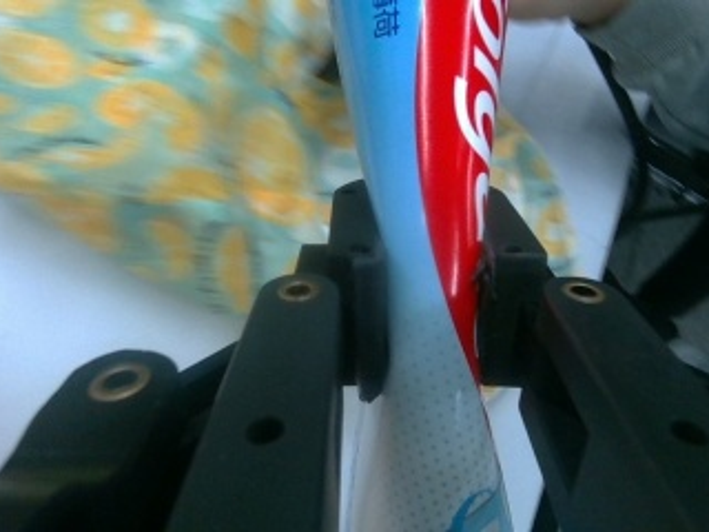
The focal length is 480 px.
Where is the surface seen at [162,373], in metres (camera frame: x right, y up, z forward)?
(-0.026, -0.015, 0.067)

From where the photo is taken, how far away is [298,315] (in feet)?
0.248

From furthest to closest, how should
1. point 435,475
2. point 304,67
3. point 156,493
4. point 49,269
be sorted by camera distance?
point 304,67 → point 49,269 → point 435,475 → point 156,493

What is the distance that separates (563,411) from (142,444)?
0.198ft

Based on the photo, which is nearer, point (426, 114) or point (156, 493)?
point (156, 493)

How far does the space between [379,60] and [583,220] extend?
0.325m

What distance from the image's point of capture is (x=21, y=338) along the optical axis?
25.9 cm

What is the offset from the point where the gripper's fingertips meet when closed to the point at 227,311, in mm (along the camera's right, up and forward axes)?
(-84, -31, 175)

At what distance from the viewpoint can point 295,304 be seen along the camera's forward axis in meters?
0.079

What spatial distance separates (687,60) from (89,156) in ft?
1.264

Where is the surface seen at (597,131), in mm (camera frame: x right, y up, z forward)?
(215, 119, 413)

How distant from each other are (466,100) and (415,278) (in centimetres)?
3.7

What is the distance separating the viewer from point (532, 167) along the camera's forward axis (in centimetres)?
37.8

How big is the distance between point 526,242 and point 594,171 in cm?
35.4

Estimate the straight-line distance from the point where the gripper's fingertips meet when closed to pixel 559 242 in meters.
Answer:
0.284

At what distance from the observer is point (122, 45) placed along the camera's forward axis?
336 millimetres

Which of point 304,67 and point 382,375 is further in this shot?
point 304,67

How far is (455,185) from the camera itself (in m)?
0.094

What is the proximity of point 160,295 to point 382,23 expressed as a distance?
0.758 ft

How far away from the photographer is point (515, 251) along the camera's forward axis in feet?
0.289

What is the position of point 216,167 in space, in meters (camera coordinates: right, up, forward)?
(-0.088, 0.063, 0.311)

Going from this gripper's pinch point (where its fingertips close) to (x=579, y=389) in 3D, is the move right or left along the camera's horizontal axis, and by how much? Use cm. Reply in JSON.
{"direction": "right", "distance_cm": 2.0}

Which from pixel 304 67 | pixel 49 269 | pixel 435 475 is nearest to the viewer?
pixel 435 475

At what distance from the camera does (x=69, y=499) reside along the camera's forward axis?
1.89 inches

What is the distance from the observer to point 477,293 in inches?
3.63

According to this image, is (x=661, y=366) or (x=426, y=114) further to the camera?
(x=426, y=114)

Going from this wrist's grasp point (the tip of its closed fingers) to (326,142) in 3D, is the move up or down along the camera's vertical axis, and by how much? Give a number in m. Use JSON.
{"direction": "up", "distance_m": 0.083}
